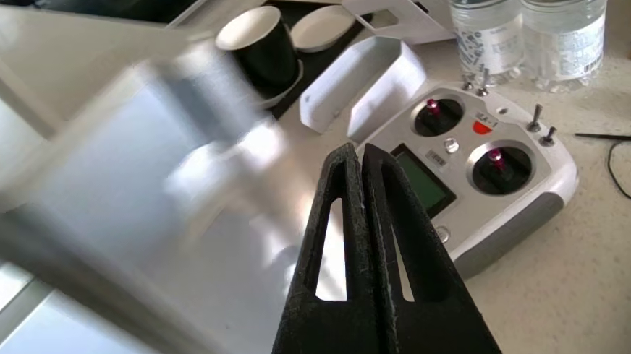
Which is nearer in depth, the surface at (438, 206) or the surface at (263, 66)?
The surface at (438, 206) is closer to the camera.
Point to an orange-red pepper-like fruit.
I can't answer that: there isn't an orange-red pepper-like fruit in the photo.
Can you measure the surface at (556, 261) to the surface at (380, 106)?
The distance is about 233 millimeters.
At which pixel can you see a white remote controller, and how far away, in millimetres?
(477, 173), 369 millimeters
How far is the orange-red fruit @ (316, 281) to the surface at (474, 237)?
I'd need a view that shows the orange-red fruit, and this one doesn't.
